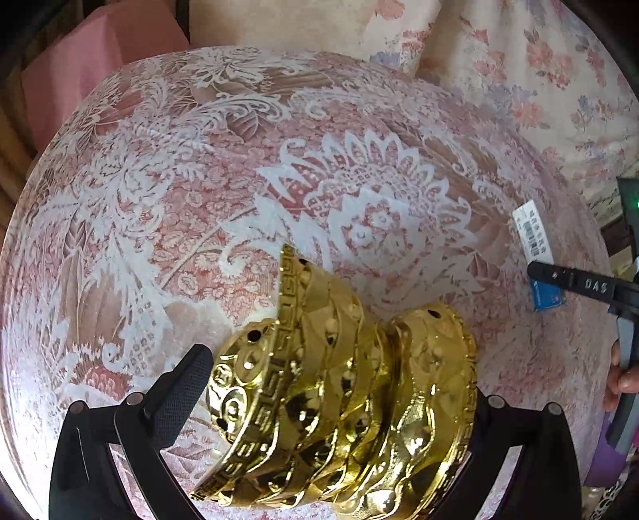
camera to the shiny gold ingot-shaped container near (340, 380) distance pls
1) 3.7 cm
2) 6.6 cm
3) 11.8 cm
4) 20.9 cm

2

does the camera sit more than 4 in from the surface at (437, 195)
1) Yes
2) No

1

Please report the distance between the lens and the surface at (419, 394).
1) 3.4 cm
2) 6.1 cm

2

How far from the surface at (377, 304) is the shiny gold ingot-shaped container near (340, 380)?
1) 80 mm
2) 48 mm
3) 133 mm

1

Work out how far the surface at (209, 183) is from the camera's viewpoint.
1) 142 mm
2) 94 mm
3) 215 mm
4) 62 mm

1

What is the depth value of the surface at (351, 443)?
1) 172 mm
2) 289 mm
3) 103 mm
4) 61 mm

4

